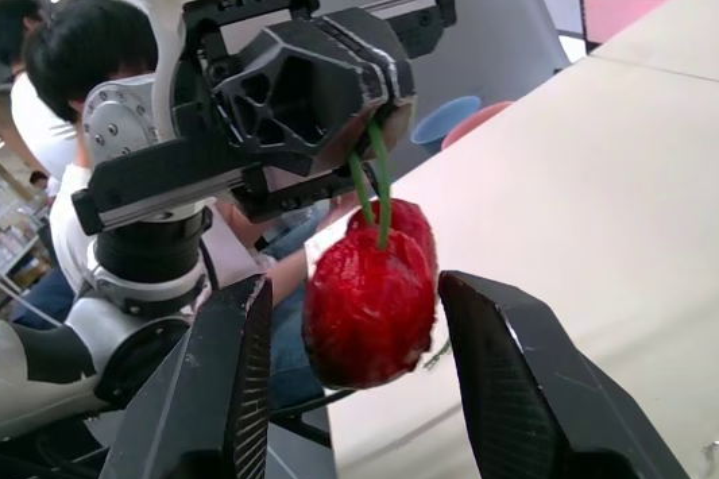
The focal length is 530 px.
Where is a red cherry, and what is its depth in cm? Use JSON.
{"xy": [371, 297], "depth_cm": 8.8}
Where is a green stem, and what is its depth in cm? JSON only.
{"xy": [378, 142], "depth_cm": 8.2}
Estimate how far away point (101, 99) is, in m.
0.236
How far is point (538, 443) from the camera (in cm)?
6.1
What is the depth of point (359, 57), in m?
0.080
